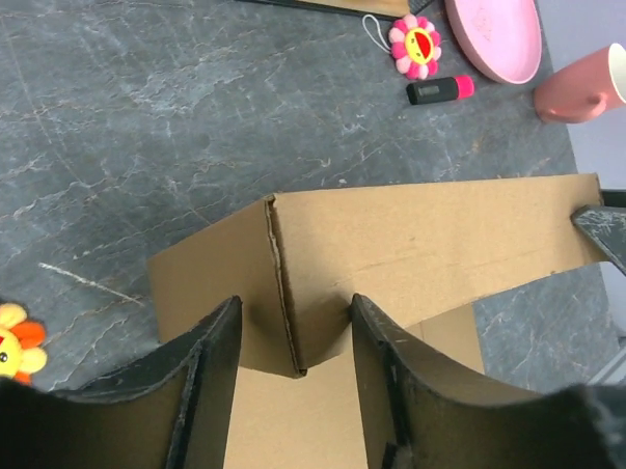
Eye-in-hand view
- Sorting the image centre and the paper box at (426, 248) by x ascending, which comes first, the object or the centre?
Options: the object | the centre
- the centre
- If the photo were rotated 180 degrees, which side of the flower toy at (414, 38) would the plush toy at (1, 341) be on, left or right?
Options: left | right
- right
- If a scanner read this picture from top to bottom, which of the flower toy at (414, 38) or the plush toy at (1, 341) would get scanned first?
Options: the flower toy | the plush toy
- the flower toy
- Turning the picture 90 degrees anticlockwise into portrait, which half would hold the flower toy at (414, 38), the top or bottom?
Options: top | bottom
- top
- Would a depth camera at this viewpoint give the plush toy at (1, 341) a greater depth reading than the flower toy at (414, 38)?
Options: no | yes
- no
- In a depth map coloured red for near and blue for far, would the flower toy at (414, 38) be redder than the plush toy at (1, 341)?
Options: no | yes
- no
